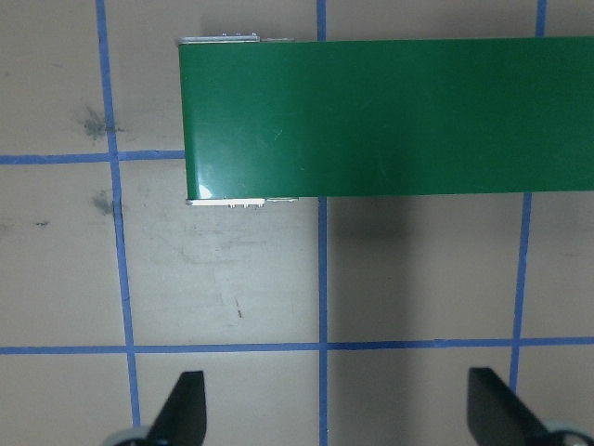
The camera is 50.3 centimetres above the work surface.
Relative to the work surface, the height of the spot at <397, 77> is 6.8 centimetres.
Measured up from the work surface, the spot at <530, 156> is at 7.0 centimetres.
